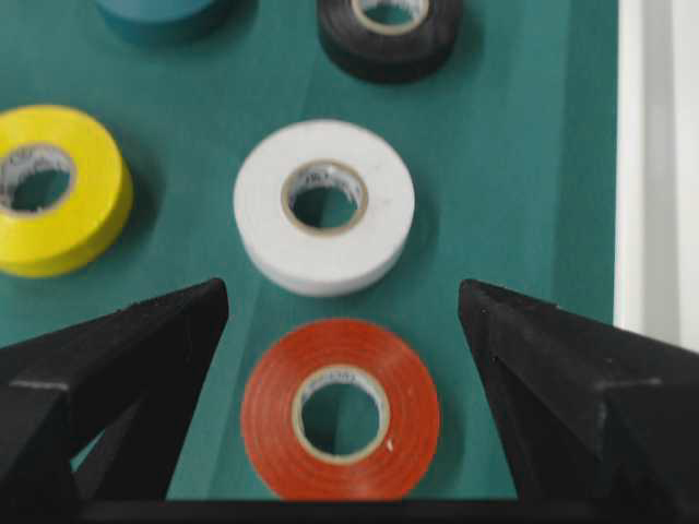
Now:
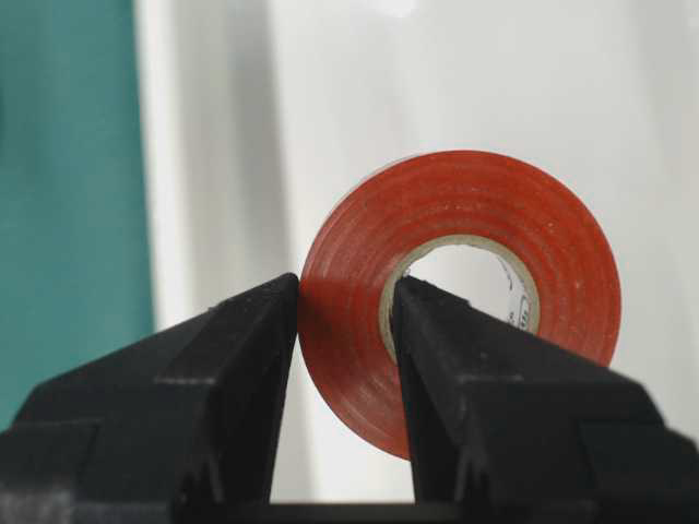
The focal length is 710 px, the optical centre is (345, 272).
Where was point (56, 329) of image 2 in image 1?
[500, 173]
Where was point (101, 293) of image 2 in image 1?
[535, 159]
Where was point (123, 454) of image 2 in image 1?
on the gripper
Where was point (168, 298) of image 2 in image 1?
[626, 130]
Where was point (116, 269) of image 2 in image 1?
[547, 147]
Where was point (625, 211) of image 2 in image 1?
out of view
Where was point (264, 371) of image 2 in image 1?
on the gripper
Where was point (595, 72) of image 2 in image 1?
out of view
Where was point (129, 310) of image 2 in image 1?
[552, 174]
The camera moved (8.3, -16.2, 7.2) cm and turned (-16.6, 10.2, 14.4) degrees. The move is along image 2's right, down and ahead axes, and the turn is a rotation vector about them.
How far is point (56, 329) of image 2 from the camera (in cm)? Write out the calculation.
Same point in image 1: (500, 173)
Lens distortion: small
Without the rotation = (500, 173) rotated by (16.6, -10.2, -14.4) degrees = (321, -69)
Disparity in y = -69 - 329 = -398 px
Pixels from centre = -69 - 272 = -341 px
Depth = (focal length * move down - pixels from centre * move ahead) / disparity = (710 * (-16.2) - (-341) * 7.2) / (-398) = (-11502 - (-2455.2)) / (-398) = -9046.8 / (-398) = 22.7 cm
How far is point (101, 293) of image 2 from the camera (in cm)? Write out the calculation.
Same point in image 1: (535, 159)
Lens distortion: small
Without the rotation = (535, 159) rotated by (16.6, -10.2, -14.4) degrees = (354, -93)
Disparity in y = -93 - 293 = -386 px
Pixels from centre = -93 - 272 = -365 px
Depth = (focal length * move down - pixels from centre * move ahead) / disparity = (710 * (-16.2) - (-365) * 7.2) / (-386) = (-11502 - (-2628)) / (-386) = -8874 / (-386) = 23.0 cm
